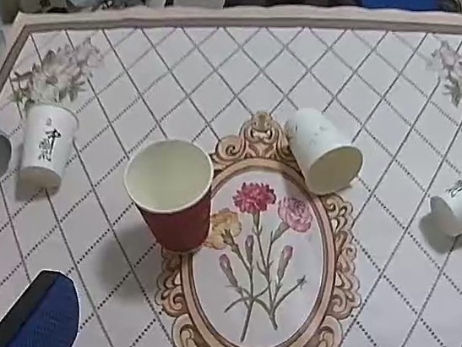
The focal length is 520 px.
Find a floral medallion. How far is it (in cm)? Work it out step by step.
Pixel: (256, 306)
Opposite edges: (200, 249), (345, 320)
Size in pixels = sqrt((345 - 200)^2 + (320 - 249)^2) = 161 px
Actual size ≈ 17.7 cm
Depth = focal length * actual size / size in pixels = 520 * 17.7 / 161 = 57.2 cm
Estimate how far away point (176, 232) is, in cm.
51.4
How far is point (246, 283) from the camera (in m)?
0.54
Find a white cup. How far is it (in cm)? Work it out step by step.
Pixel: (327, 157)
Opposite edges: (308, 108), (342, 189)
Size in pixels = sqrt((342 - 308)^2 + (189 - 108)^2) = 88 px
Actual size ≈ 10.5 cm
Depth = focal length * actual size / size in pixels = 520 * 10.5 / 88 = 62.0 cm
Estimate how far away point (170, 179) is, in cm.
50.6
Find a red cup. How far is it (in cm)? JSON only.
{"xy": [167, 177], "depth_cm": 50.7}
